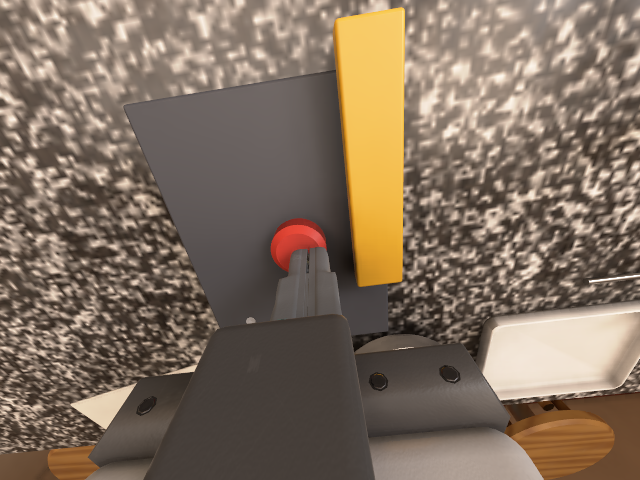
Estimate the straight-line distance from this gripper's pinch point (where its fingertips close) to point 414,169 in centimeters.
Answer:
10.2

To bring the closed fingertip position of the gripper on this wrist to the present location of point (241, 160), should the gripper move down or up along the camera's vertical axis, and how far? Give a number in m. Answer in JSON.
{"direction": "up", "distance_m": 0.064}

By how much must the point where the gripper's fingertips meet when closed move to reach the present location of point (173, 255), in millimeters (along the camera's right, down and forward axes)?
(-118, -4, 46)

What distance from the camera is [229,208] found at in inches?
6.10

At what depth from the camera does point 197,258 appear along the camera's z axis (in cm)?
17.1

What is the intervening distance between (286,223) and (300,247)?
0.018 meters

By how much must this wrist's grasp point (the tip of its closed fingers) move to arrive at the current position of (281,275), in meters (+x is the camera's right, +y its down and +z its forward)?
(-0.023, 0.009, 0.021)

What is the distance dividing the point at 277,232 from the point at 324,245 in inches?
1.21

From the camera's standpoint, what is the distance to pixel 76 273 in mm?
209

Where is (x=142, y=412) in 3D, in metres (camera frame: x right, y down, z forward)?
(-0.046, 0.044, 0.062)

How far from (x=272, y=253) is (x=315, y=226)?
33mm

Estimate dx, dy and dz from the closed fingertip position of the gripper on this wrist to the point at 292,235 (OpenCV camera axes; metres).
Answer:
(-0.011, -0.020, -0.010)

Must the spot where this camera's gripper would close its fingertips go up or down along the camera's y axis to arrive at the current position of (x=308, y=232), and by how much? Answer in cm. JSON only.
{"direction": "up", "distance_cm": 2.2}

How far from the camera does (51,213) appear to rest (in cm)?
18.5

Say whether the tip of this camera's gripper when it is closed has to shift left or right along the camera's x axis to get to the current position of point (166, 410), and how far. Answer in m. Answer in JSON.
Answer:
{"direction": "left", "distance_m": 0.034}

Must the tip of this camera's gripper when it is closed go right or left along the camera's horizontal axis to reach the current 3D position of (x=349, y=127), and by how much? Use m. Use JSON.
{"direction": "right", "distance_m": 0.020}

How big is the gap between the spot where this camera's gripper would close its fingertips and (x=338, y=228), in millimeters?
31

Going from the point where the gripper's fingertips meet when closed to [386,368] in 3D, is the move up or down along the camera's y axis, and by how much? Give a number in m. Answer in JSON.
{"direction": "down", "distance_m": 0.017}

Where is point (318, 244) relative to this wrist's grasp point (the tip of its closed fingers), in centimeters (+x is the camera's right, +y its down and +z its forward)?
(0.4, -1.4, -0.7)

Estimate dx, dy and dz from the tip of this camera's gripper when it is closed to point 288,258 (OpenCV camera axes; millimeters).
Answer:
(-15, -5, -3)
